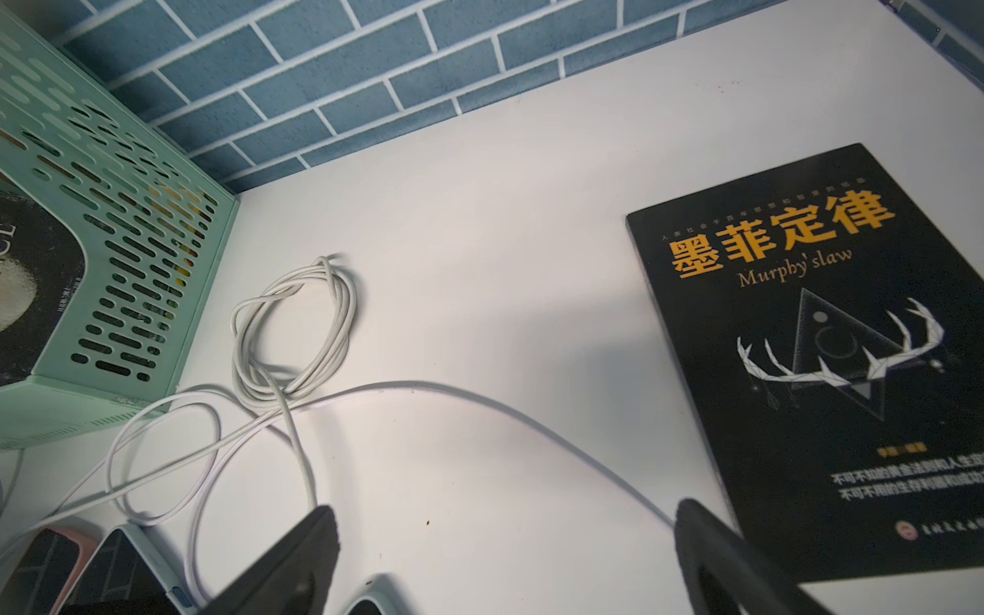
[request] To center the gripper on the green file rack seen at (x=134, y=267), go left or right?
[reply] Left
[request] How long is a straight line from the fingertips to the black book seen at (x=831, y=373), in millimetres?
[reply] Approximately 197 millimeters
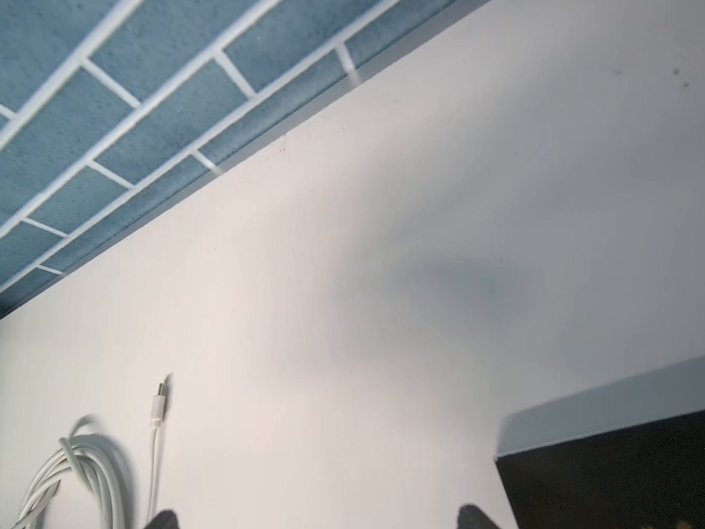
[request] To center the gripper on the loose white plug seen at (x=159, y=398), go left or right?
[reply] Left
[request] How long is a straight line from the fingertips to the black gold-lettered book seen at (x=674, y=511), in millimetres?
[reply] Approximately 111 millimeters
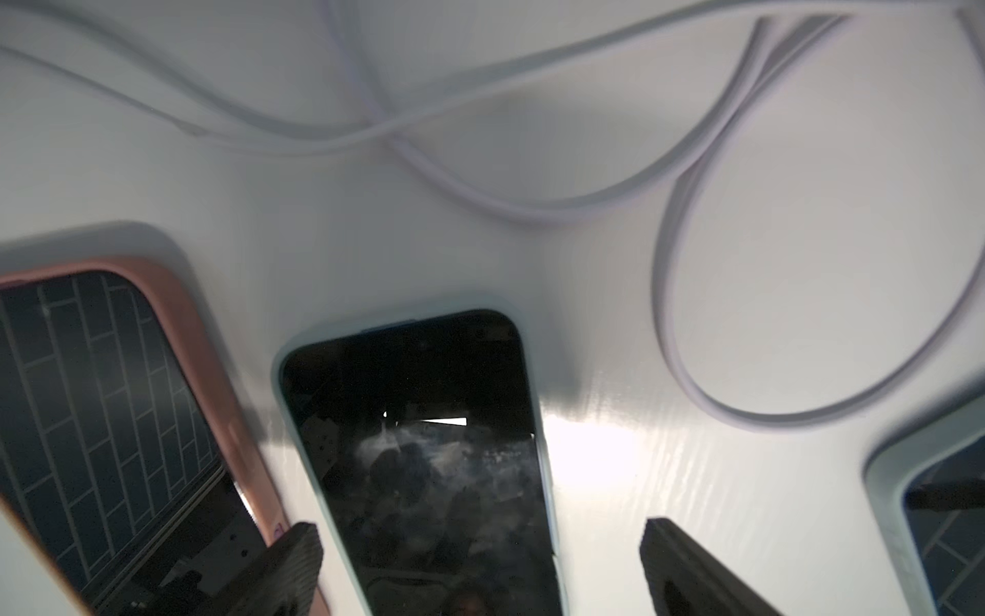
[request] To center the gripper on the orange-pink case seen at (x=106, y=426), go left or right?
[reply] Left
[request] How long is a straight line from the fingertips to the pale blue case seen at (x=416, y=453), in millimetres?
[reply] Approximately 27 millimeters
